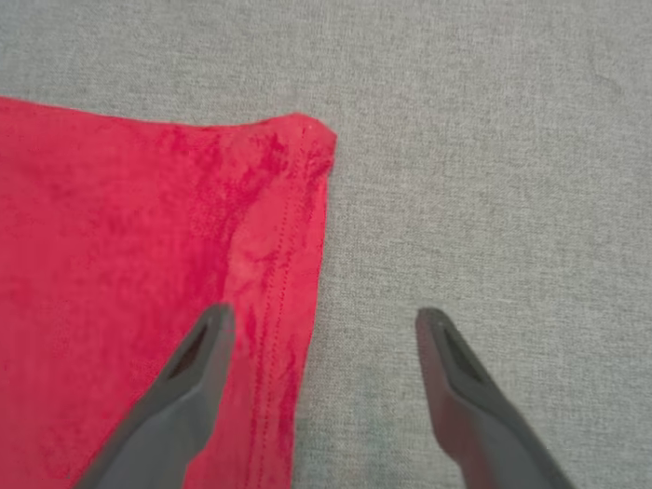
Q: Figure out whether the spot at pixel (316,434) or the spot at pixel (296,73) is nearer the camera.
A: the spot at pixel (316,434)
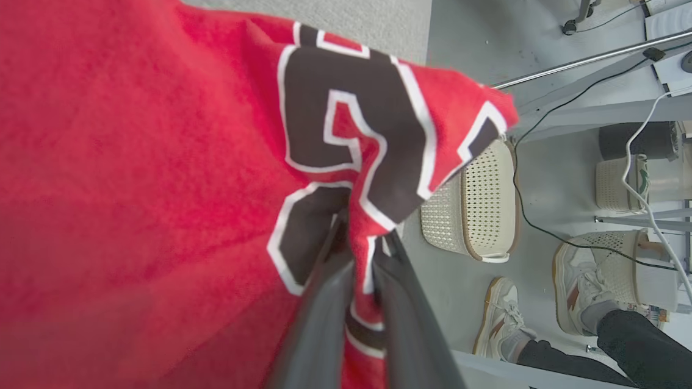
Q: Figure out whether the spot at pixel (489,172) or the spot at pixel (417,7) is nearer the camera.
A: the spot at pixel (417,7)
